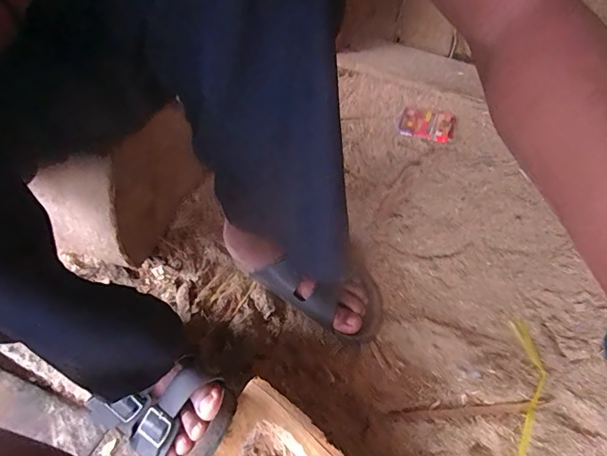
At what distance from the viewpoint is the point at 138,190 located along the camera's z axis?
59.5cm

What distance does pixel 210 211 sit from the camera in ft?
2.282

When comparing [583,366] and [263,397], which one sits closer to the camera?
[263,397]

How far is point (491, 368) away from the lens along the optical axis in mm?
469

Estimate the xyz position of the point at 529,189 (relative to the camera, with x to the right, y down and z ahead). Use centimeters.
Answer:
(37.7, -6.4, 64.4)

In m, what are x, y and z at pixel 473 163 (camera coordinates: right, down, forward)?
(0.297, -0.111, 0.685)

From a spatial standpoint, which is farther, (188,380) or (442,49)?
(442,49)

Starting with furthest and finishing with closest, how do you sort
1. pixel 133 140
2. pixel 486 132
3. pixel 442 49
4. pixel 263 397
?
1. pixel 442 49
2. pixel 486 132
3. pixel 133 140
4. pixel 263 397

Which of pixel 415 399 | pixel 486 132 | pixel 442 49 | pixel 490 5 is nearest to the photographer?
pixel 490 5

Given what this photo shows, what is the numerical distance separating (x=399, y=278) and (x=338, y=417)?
0.213 metres

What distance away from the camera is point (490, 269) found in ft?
1.879

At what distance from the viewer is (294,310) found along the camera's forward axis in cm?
57.6

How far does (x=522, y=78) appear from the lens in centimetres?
22.9

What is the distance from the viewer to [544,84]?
0.220 metres

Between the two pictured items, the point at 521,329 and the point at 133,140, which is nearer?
the point at 521,329

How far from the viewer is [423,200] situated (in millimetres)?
659

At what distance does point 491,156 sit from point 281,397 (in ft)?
1.760

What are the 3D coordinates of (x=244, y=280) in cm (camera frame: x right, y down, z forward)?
(-8.6, 8.0, 62.0)

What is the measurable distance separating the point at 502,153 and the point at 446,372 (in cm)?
41.3

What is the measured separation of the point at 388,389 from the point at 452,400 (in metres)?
0.077

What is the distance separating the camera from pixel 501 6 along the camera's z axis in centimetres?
22.6

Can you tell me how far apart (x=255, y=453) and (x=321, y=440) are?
74 mm

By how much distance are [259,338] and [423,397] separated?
0.225m
